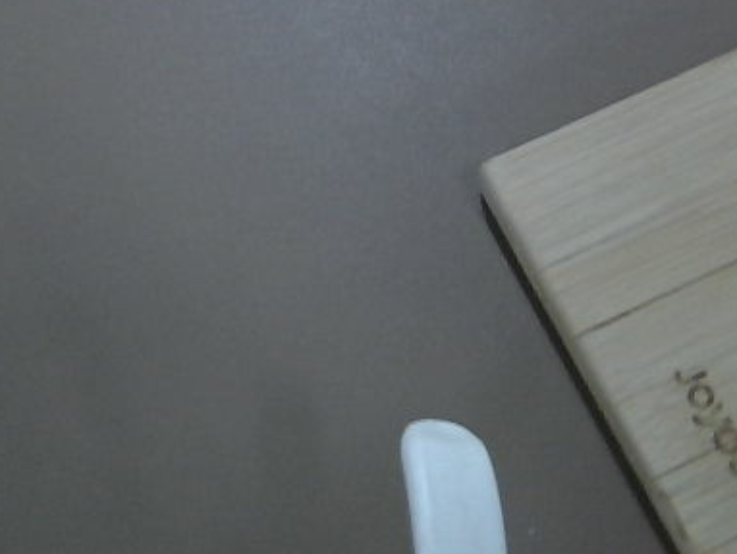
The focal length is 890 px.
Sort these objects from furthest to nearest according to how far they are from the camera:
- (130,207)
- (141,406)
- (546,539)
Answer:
1. (130,207)
2. (141,406)
3. (546,539)

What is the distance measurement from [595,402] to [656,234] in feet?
0.179

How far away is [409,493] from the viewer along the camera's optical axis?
6.65 inches

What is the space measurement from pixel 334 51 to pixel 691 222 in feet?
0.450

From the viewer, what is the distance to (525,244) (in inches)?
10.73

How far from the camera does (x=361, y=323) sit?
0.287 meters

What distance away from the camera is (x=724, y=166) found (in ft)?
0.898

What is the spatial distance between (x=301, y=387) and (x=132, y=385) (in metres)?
0.054

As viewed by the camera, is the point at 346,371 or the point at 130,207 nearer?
the point at 346,371

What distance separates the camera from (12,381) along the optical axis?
0.291 meters

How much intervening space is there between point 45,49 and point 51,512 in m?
0.165

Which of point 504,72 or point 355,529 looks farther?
point 504,72

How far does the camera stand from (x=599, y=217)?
0.894ft

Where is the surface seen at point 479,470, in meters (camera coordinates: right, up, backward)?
(0.021, -0.036, -0.168)

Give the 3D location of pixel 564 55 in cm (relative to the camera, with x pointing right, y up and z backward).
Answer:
(6.9, 7.8, -30.9)

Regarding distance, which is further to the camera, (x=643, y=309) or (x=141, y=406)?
(x=141, y=406)

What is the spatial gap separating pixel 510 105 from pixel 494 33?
29 mm

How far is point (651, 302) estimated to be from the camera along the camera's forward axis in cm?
26.3

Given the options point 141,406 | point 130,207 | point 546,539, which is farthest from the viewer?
point 130,207

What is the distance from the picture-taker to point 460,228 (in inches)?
11.55

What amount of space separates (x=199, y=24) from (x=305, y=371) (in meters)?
0.136

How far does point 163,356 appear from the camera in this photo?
0.290 meters

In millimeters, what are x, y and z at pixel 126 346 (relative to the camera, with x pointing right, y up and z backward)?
(-78, -22, -292)
